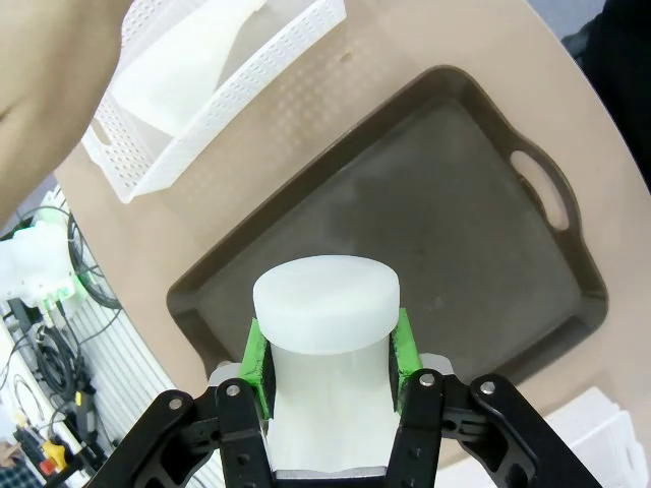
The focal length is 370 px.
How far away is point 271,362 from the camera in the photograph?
0.419 ft

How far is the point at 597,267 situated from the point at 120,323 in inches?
30.03

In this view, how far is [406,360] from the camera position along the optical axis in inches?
4.61

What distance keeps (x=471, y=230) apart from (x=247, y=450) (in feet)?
0.962

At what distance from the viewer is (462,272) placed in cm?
32.9

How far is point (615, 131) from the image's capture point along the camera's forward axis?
0.269 meters

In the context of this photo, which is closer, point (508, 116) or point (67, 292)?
point (508, 116)

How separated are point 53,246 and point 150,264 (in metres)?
0.372

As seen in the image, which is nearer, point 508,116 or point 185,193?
point 508,116

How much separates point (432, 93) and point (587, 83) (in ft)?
0.540

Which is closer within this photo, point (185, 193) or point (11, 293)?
point (185, 193)

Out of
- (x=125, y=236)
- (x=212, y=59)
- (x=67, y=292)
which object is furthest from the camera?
(x=67, y=292)

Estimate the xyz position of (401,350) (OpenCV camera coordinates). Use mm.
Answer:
(26, 33, 123)

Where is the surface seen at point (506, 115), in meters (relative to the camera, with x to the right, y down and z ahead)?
(0.165, -0.128, 0.296)

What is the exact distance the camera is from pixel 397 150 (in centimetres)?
32.4

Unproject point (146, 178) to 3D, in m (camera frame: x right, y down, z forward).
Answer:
(-0.169, -0.071, 0.313)

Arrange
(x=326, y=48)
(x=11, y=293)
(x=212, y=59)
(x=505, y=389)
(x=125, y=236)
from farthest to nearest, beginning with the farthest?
(x=11, y=293) > (x=125, y=236) > (x=326, y=48) > (x=212, y=59) > (x=505, y=389)

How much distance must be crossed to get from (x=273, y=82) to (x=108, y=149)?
18.9cm

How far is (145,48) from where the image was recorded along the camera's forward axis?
364 millimetres

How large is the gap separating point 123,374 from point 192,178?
515 mm

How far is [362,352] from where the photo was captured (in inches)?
4.72

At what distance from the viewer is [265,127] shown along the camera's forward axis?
351 mm

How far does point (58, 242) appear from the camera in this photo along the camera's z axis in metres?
0.603
